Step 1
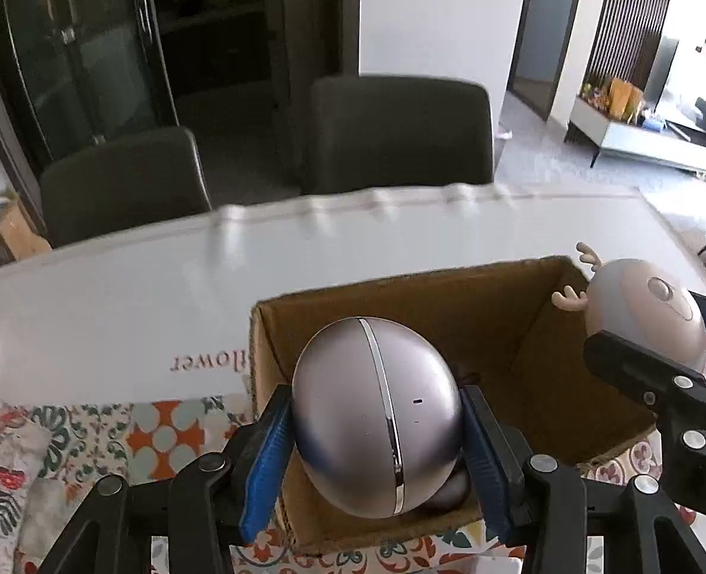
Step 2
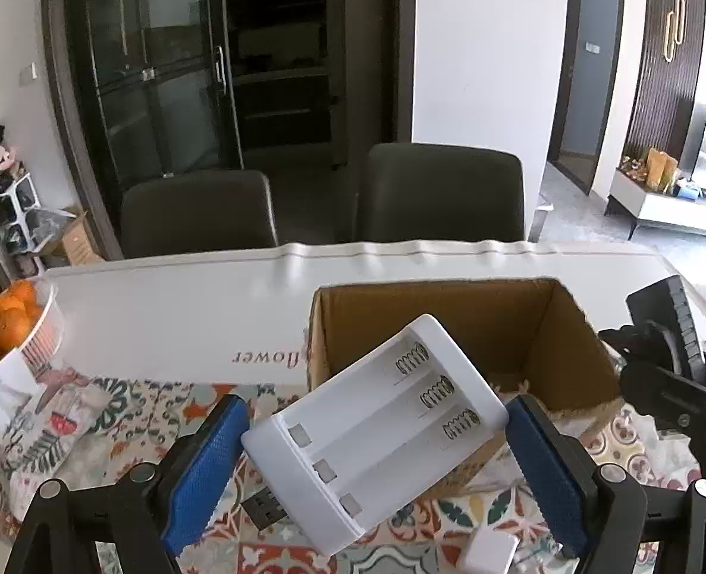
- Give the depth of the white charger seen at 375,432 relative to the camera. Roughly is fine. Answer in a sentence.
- It's roughly 4 inches from the lens.
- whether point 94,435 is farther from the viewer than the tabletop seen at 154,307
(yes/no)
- no
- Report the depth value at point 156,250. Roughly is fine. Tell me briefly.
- Depth: 28 inches.
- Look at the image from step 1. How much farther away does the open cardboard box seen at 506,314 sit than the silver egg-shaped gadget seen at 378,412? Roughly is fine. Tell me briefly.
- Roughly 8 inches farther from the camera.
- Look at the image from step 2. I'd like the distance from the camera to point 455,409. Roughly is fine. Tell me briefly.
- Depth: 4 inches.
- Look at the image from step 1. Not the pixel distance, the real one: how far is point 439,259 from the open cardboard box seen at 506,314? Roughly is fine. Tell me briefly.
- roughly 7 inches
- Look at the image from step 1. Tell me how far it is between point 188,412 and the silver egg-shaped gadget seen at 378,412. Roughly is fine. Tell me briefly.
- Approximately 12 inches.
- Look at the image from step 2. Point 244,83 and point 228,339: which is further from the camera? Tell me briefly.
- Point 244,83, I'd say.
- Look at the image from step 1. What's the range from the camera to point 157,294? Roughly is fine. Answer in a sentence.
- The camera is 17 inches from point 157,294.
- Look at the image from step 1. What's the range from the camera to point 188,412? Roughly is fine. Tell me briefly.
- Roughly 13 inches from the viewpoint.
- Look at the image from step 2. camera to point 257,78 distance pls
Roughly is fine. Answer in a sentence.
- That's 108 inches.
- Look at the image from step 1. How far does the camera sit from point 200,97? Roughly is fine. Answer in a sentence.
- I'd say 108 inches.
